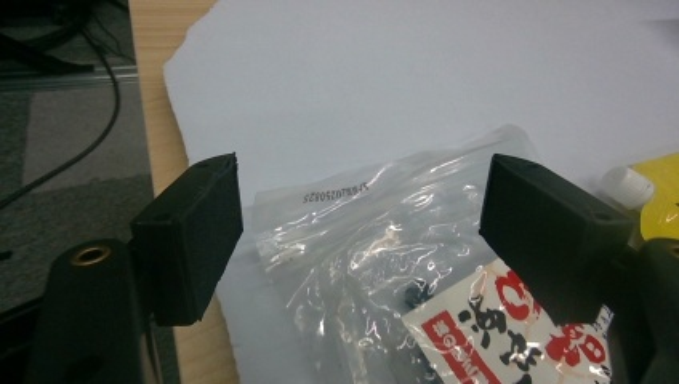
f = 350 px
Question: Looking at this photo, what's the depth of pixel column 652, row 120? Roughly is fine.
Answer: 0.31m

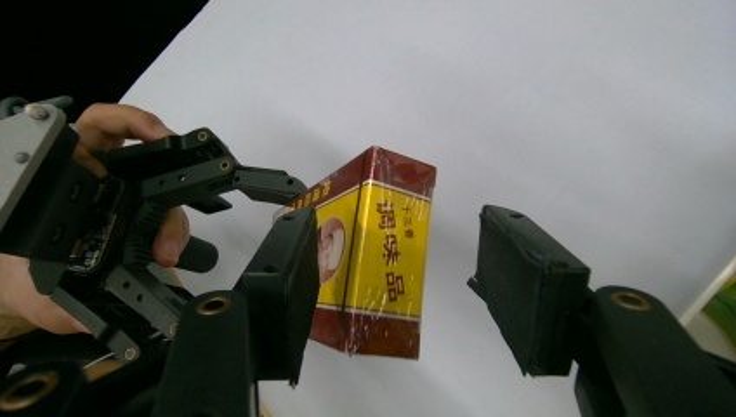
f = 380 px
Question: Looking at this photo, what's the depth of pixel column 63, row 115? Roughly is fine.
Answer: 0.14m

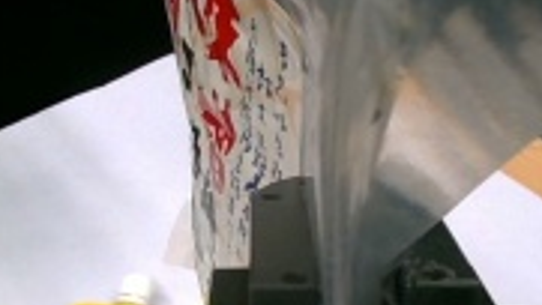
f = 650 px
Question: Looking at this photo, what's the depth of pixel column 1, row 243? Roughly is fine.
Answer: 0.47m

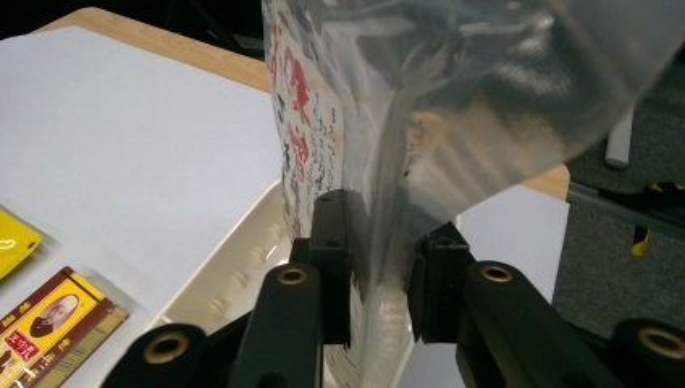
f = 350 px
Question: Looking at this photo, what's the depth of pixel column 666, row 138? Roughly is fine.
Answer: 1.34m

